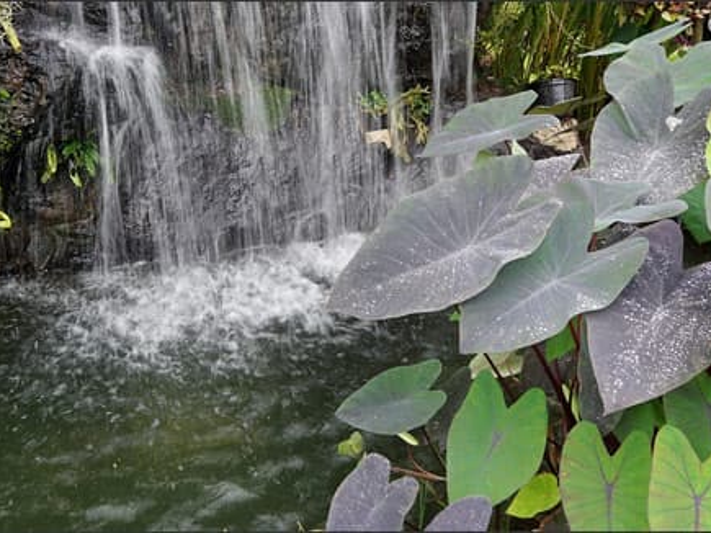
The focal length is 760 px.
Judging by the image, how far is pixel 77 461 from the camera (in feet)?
6.86

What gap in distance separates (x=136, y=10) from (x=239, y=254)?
3.93 ft

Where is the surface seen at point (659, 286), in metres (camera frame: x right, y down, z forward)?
(0.34, 0.02, 0.86)

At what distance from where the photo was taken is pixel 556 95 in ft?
12.1

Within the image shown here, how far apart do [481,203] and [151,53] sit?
287 centimetres

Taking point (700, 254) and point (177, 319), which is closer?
point (700, 254)

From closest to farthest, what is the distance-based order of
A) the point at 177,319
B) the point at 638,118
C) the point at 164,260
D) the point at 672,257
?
1. the point at 672,257
2. the point at 638,118
3. the point at 177,319
4. the point at 164,260

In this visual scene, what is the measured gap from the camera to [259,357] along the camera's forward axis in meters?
2.66

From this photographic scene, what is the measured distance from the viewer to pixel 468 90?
3984mm

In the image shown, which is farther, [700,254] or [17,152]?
[17,152]

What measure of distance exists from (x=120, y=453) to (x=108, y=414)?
0.22 metres

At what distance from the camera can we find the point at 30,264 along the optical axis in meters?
3.41

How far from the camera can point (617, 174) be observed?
102cm

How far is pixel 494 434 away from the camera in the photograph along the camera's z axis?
94cm

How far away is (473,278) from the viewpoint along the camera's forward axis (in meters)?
0.87

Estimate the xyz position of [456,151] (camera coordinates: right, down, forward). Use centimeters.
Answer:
(15, -17, 114)

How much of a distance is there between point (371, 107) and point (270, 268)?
0.99 m

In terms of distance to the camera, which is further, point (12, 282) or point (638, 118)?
point (12, 282)

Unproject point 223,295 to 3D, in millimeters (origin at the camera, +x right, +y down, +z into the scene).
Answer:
(-555, 120, 3209)

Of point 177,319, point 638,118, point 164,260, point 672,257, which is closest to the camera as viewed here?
point 672,257

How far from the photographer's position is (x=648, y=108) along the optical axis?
1.05 meters

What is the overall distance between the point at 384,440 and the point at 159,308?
4.39 ft

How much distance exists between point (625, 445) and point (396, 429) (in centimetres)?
32
